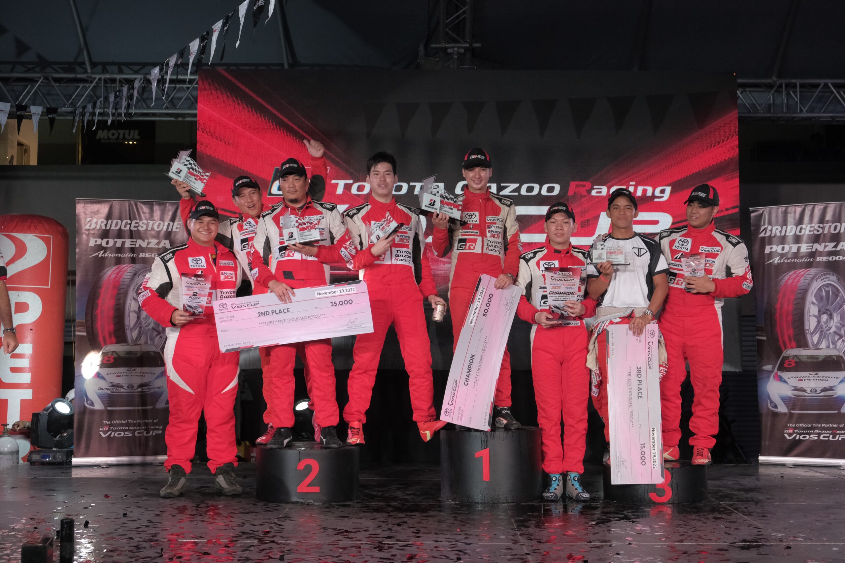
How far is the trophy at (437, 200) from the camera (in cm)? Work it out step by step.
Opposite edges: (419, 190), (461, 203)
Actual size ≈ 26.3 cm
Size in pixels = √((461 - 419)² + (203 - 190)²) = 44 px
Focal length ≈ 1050 px
Distance = focal length · actual size / size in pixels = 1050 · 26.3 / 44 = 627.6 cm
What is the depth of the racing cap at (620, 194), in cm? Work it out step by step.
Opposite edges: (607, 203), (637, 203)
Actual size ≈ 18.3 cm
Size in pixels = 637 - 607 = 30 px
Distance = focal length · actual size / size in pixels = 1050 · 18.3 / 30 = 640.5 cm
